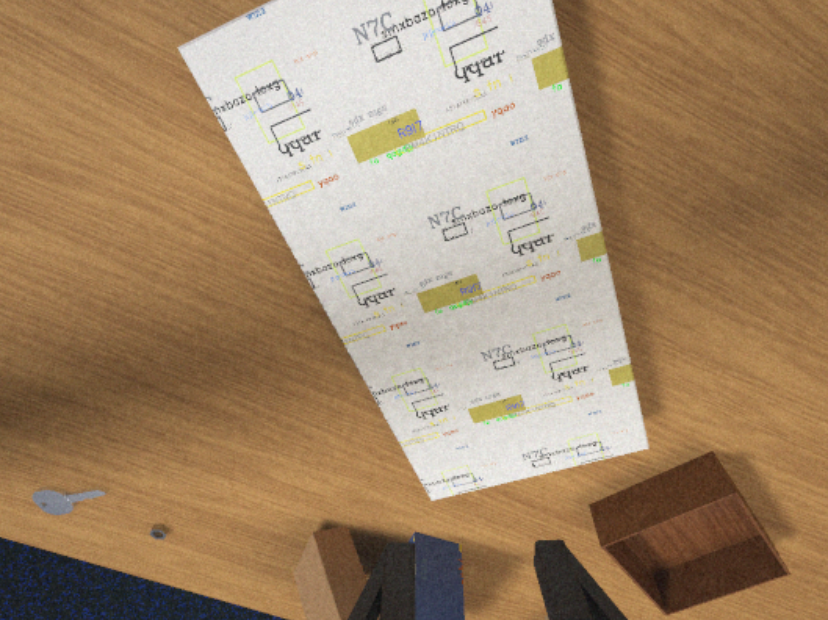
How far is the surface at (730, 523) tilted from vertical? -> 90°.
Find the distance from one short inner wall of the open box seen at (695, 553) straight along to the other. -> 8cm.
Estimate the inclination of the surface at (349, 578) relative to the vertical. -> 0°.
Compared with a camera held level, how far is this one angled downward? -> 60°.
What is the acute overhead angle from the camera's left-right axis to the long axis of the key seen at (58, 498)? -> 15°.
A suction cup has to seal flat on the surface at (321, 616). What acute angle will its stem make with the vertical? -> 63°.
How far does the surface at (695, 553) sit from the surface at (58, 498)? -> 40cm.
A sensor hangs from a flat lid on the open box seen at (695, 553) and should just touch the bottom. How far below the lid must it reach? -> 3cm.
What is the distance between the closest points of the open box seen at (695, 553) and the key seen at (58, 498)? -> 29cm.
